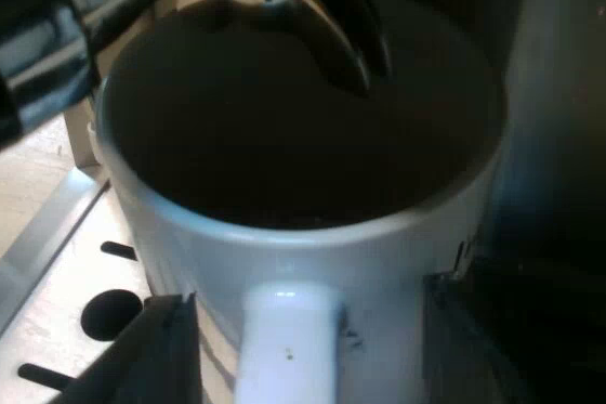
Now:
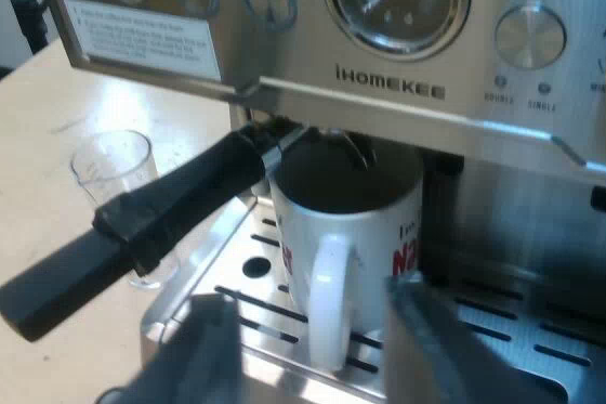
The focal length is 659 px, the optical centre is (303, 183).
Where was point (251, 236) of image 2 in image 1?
[104, 247]
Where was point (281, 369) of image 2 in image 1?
out of view
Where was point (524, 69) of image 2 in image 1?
out of view
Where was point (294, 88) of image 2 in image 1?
out of view
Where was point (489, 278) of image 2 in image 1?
[576, 307]
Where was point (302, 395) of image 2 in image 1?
out of view
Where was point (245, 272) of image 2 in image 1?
[86, 328]
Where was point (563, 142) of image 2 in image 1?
out of view
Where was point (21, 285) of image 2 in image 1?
out of view
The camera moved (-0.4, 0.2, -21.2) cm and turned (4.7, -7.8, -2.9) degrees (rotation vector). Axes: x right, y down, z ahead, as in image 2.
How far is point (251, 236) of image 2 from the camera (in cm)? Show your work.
Same point in image 1: (104, 247)
Lens distortion: small
Corrected for the turn = (104, 247) rotated by (-4.7, 7.8, 2.9) degrees = (193, 292)
Shift in x = 193 - 251 = -58 px
Pixels from centre = 193 - 303 = -110 px
Depth = (focal length · move right - pixels from centre · move ahead) / shift = (659 · (-0.4) - (-110) · (-21.2)) / (-58) = (-263.6 - 2332) / (-58) = -2595.6 / (-58) = 44.8 cm
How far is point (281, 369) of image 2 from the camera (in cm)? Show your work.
Same point in image 1: out of view, so can't triangulate
Depth ≈ 36.6 cm
